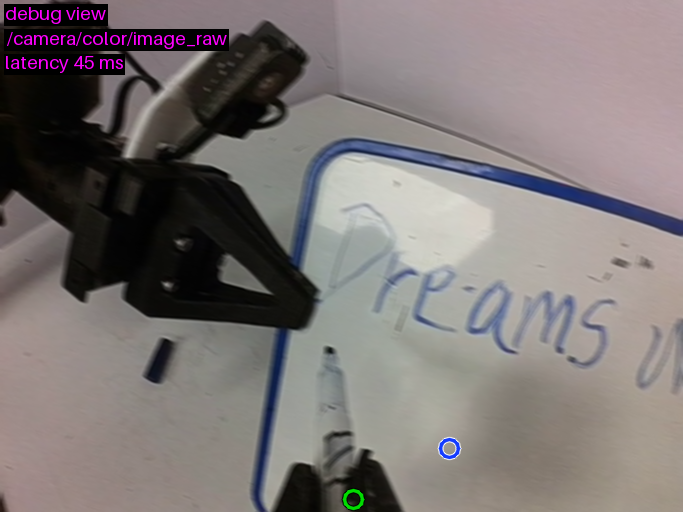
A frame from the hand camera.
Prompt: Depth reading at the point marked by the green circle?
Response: 0.07 m

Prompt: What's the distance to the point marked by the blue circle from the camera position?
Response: 0.17 m

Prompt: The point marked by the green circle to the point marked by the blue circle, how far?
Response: 0.11 m

